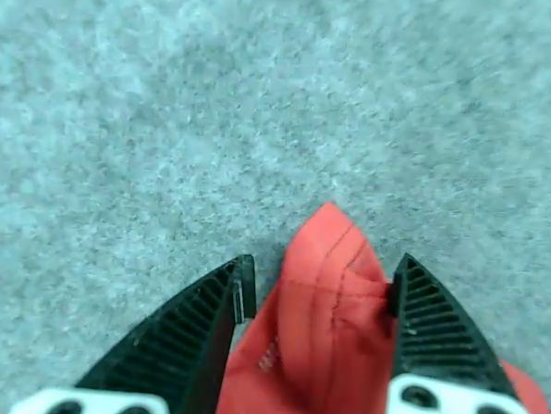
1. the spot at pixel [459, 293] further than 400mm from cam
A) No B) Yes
A
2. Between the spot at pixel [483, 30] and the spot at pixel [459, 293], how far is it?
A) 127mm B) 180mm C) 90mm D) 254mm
C
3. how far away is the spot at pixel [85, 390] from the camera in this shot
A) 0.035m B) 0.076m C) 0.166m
B
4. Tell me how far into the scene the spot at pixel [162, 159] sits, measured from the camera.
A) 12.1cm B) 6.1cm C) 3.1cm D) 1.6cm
A
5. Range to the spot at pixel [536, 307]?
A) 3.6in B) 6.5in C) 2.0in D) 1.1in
B
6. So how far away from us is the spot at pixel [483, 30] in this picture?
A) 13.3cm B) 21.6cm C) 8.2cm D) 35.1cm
A
